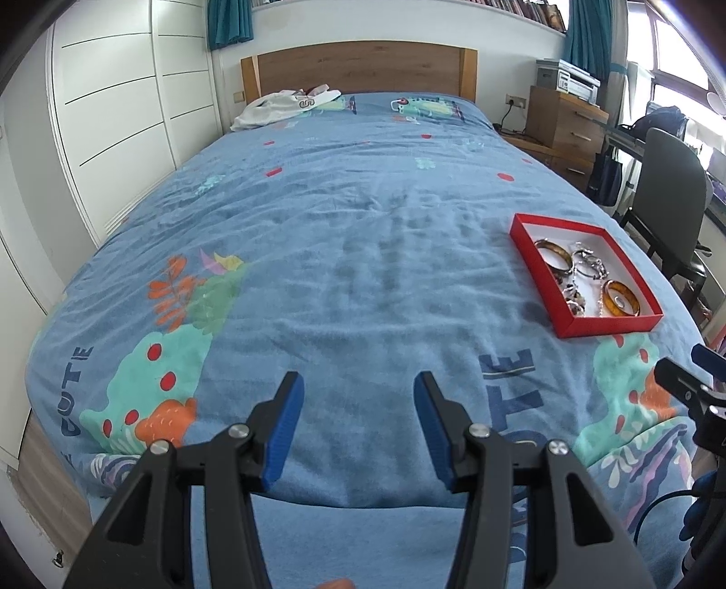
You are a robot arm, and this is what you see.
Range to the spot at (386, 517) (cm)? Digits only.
15.6
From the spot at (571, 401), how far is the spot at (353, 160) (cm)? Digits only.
62.6
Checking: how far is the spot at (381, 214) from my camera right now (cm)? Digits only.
40.8
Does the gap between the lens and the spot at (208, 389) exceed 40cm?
no
